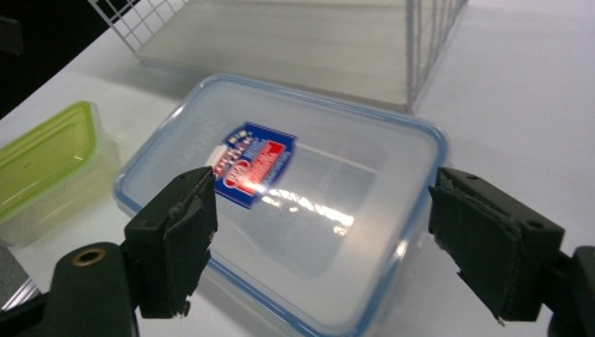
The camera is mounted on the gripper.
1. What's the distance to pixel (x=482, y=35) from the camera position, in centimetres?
28 cm
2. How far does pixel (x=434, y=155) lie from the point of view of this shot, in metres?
0.15 m
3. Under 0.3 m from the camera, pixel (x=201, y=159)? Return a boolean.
True
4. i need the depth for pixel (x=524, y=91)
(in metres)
0.24 m
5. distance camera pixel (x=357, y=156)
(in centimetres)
16 cm
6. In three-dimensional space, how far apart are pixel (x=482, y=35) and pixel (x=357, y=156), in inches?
8 in
